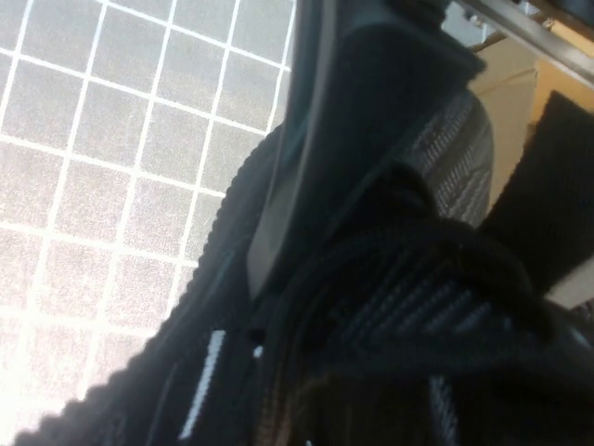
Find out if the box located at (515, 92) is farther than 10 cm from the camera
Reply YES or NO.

YES

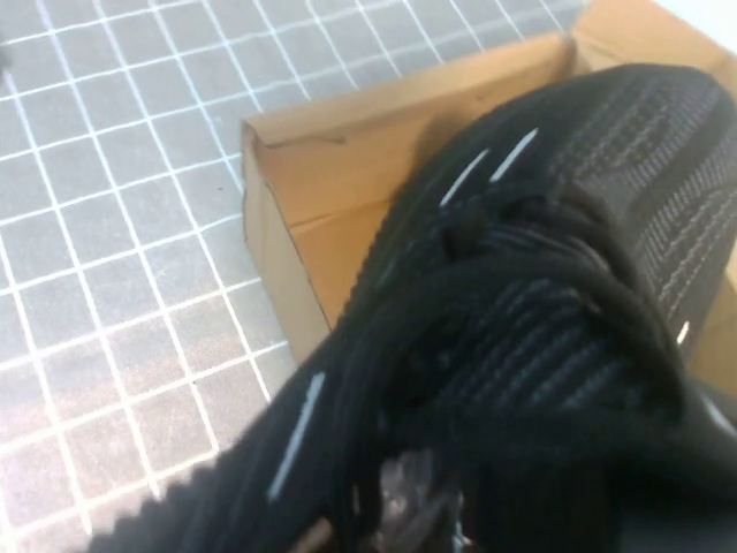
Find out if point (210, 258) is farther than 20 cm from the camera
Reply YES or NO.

YES

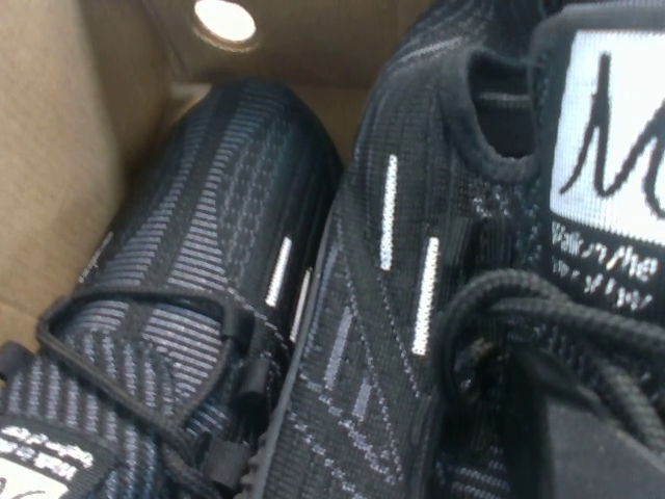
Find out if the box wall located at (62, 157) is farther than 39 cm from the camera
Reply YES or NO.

NO

